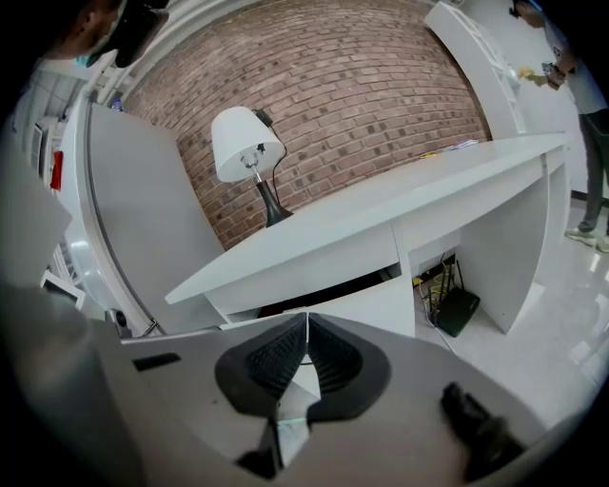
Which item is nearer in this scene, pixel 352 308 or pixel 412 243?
pixel 412 243

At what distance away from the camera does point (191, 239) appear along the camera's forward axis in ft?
1.70

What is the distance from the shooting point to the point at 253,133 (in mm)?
305

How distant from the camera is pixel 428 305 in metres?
0.62

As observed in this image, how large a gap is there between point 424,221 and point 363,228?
0.12 meters

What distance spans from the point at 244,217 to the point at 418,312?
1.12m

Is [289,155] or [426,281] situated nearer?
[289,155]

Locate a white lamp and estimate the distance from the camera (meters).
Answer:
(246,146), 0.293 meters

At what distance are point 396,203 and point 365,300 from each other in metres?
0.14

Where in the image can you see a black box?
(460, 311)

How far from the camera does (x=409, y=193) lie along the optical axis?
0.277ft

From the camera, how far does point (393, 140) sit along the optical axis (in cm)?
61.4

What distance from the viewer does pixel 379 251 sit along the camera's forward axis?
0.16 meters

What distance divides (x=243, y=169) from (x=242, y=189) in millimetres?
302

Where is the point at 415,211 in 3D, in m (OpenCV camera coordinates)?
(0.127, -0.034, 0.145)

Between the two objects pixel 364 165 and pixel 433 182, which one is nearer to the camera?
pixel 433 182

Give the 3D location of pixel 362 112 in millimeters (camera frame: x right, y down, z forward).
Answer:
(283, -666, 575)

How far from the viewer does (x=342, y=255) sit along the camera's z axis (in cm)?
16.8

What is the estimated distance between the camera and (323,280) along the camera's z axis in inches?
7.18
